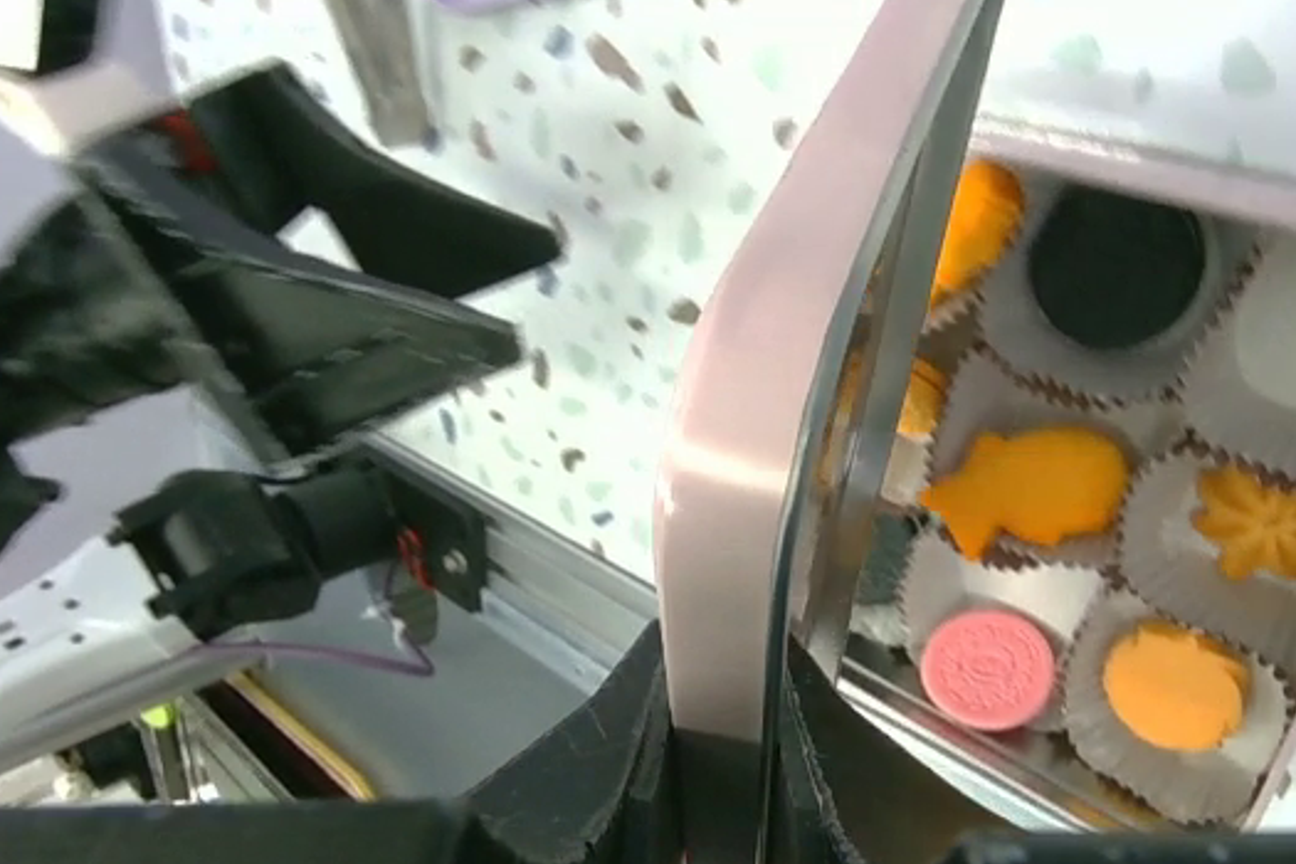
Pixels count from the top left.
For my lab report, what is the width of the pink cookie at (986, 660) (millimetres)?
44 mm
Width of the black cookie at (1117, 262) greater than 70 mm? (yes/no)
No
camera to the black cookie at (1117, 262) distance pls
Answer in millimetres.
273 mm
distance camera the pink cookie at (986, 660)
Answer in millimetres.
338 mm
